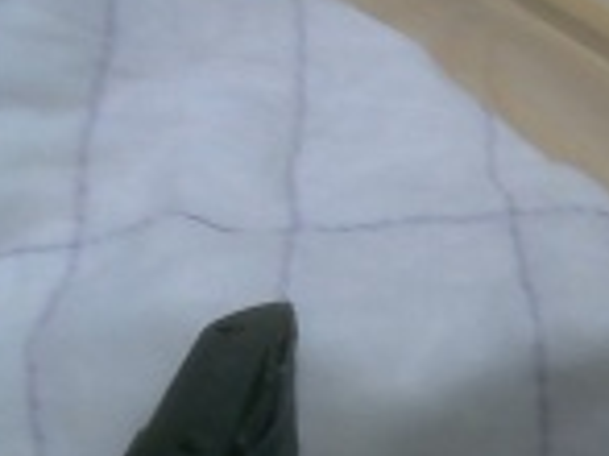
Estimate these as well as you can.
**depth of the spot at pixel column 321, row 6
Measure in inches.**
8.9 in

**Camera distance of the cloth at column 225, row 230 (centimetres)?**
17.6 cm

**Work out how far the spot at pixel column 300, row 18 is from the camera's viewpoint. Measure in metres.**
0.219 m

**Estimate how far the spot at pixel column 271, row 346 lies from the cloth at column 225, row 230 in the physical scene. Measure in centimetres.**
8.5 cm

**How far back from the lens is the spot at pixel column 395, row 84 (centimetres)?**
20.9 cm

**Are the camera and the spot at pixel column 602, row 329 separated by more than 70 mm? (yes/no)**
yes

